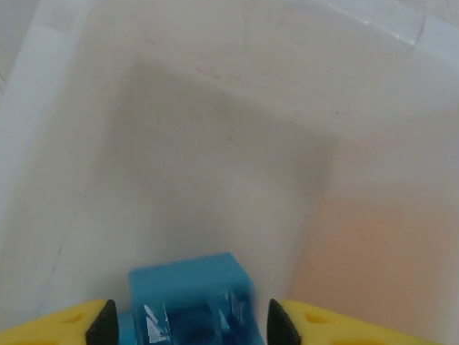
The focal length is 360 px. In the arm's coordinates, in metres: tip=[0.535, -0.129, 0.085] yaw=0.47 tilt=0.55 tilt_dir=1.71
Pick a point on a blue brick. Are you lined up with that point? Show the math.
Blue brick: pixel (198, 333)
Spot straight below the gripper: (179, 298)
Error right in the image ≈ 0.005 m
Error up in the image ≈ -0.012 m
Image right, in the arm's axes = (cos(yaw), sin(yaw)) = (cos(0.47), sin(0.47)) = (0.892, 0.453)
Image up, in the arm's axes = (-sin(yaw), cos(yaw)) = (-0.453, 0.892)
Move = error right * image right + error up * image up = 0.005 * (0.892, 0.453) + (-0.012) * (-0.453, 0.892) = (0.010, -0.008) m
Goal = tip + move = (0.535, -0.129) + (0.010, -0.008) = (0.545, -0.137) m
Distance to move = sqrt(0.010^2 + (-0.008)^2) = 0.013 m
Lined up (within 0.02 m)? 0.013 < 0.02, so yes
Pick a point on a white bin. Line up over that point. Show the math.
White bin: pixel (274, 115)
Spot straight below the gripper: (179, 298)
Error right in the image ≈ 0.047 m
Error up in the image ≈ 0.068 m
Image right, in the arm's axes = (cos(yaw), sin(yaw)) = (cos(0.47), sin(0.47)) = (0.892, 0.453)
Image up, in the arm's axes = (-sin(yaw), cos(yaw)) = (-0.453, 0.892)
Move = error right * image right + error up * image up = 0.047 * (0.892, 0.453) + 0.068 * (-0.453, 0.892) = (0.011, 0.082) m
Goal = tip + move = (0.535, -0.129) + (0.011, 0.082) = (0.546, -0.047) m
Distance to move = sqrt(0.011^2 + 0.082^2) = 0.083 m
Lined up to begin with (within 0.02 m)? 0.083 >= 0.02, so no
